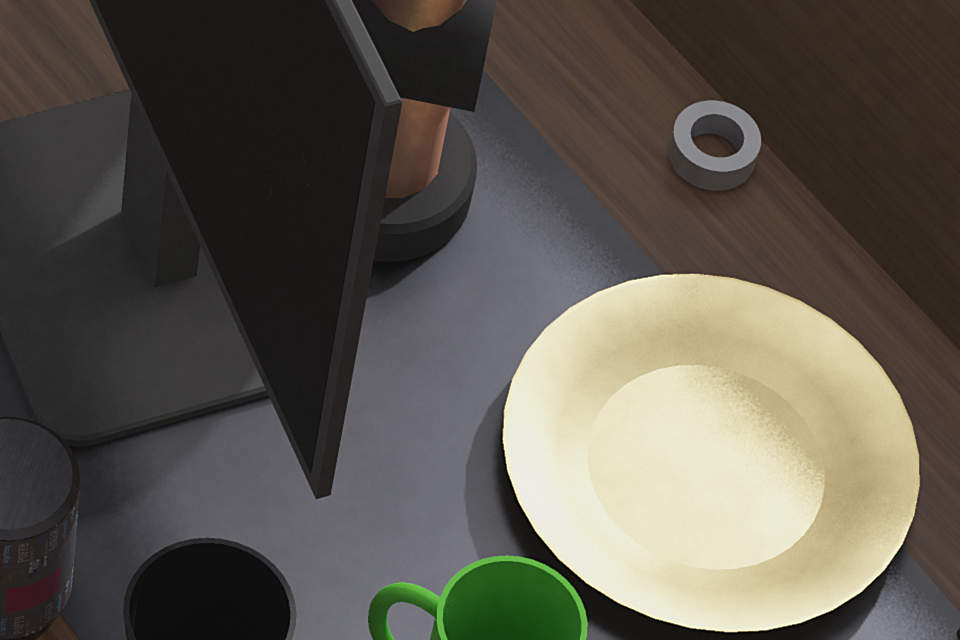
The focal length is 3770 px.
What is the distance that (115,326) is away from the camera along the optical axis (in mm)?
2091

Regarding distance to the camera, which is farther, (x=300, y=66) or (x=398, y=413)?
(x=398, y=413)

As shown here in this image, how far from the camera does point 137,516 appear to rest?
203.6 centimetres

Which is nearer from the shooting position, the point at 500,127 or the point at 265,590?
the point at 265,590

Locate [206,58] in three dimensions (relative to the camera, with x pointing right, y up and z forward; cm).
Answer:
(-13.4, 12.9, 185.3)

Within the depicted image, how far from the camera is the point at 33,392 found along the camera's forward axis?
2060 mm

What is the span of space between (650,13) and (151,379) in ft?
2.491

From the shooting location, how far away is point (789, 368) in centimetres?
213.5

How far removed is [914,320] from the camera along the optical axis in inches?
85.71

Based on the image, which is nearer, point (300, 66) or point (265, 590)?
point (300, 66)

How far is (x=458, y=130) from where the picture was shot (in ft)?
7.112

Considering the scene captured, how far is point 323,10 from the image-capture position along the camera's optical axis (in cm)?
165.9

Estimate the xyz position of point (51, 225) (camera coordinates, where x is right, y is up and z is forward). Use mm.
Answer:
(-241, 53, 2124)

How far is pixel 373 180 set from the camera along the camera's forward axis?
1660 mm

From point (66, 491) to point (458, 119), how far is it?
0.418 m

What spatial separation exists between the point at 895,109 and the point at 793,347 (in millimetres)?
429

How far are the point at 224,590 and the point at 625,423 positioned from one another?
283 millimetres
